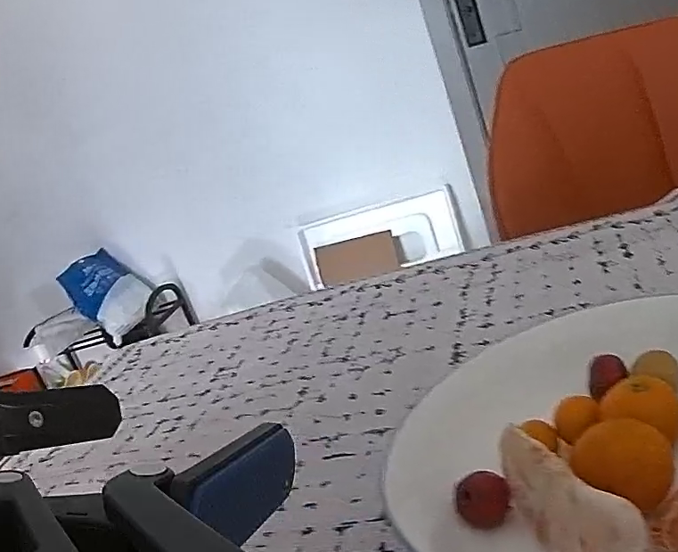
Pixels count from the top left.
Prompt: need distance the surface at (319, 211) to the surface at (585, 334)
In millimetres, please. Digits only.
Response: 1639

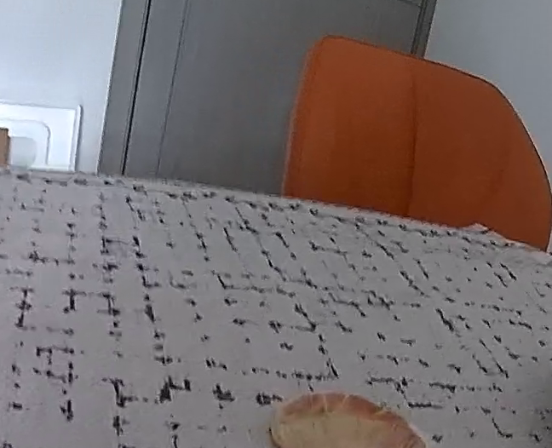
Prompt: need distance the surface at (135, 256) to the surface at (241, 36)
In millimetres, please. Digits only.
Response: 1412

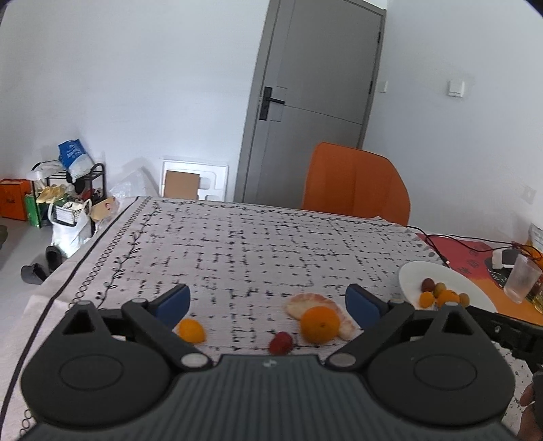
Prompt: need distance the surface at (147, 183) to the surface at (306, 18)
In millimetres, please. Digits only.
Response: 1579

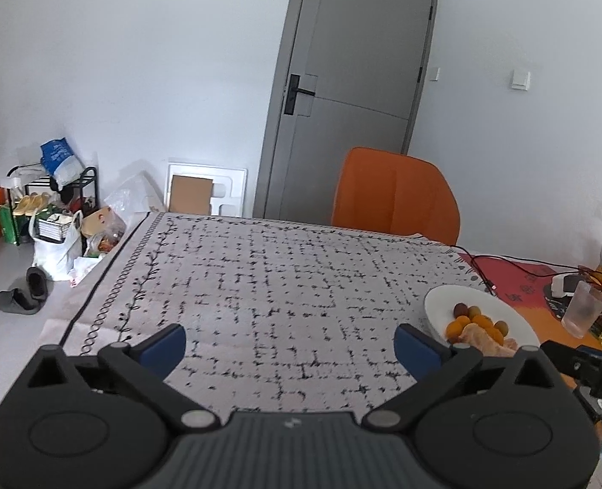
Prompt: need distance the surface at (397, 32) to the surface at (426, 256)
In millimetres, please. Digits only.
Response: 1589

